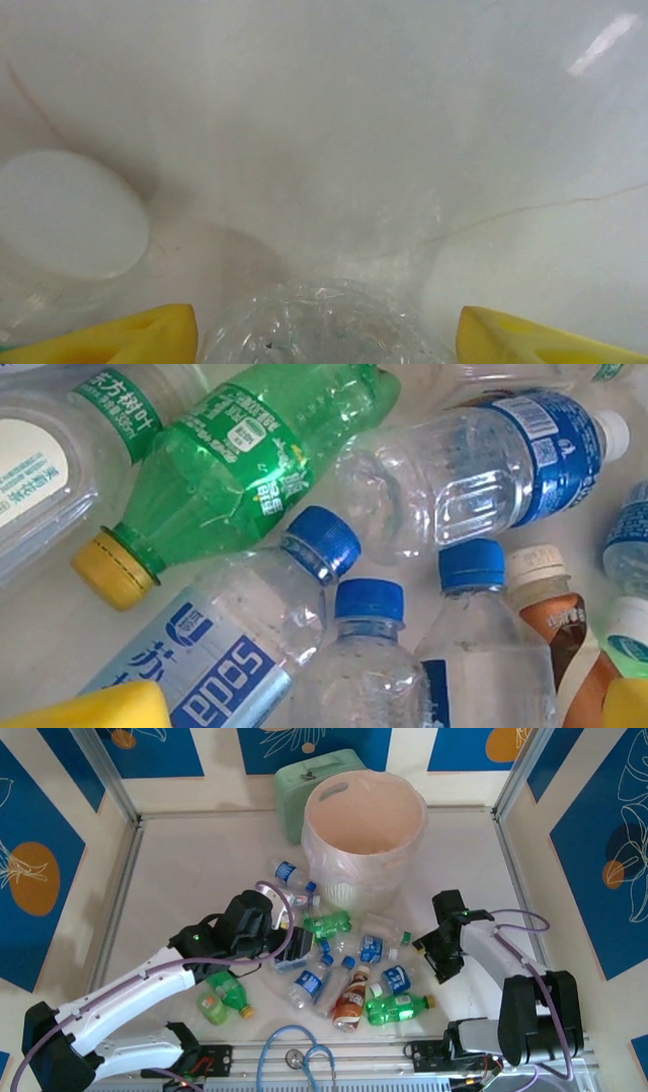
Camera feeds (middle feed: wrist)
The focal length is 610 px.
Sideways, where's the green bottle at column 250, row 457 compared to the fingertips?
Close to 50 millimeters to the left.
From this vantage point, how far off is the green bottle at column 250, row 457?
232 millimeters from the camera.
